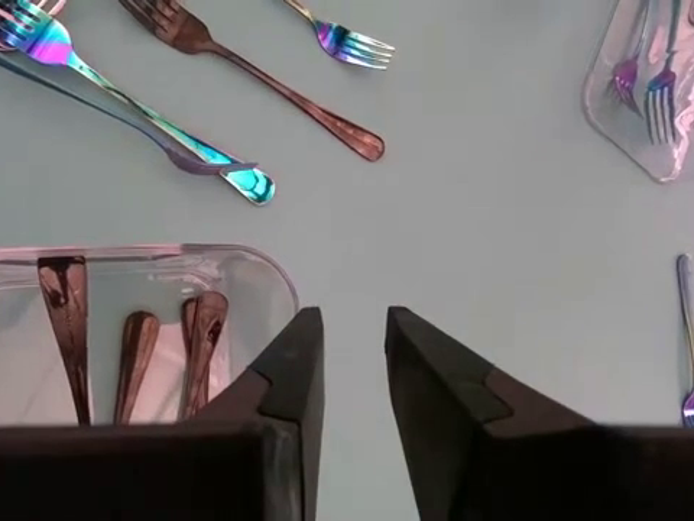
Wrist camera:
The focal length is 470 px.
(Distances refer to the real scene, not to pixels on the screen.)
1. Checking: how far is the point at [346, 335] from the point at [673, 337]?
Best guess: 36.4 centimetres.
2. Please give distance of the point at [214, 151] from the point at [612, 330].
Around 39.3 centimetres.
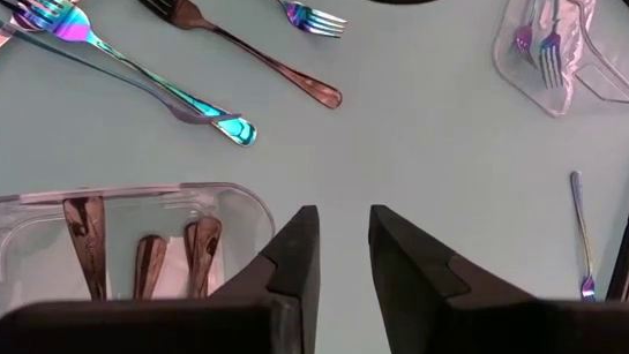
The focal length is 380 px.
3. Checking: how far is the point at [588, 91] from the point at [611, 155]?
Best guess: 9.8 centimetres.
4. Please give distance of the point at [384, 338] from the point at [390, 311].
Around 30.7 centimetres.
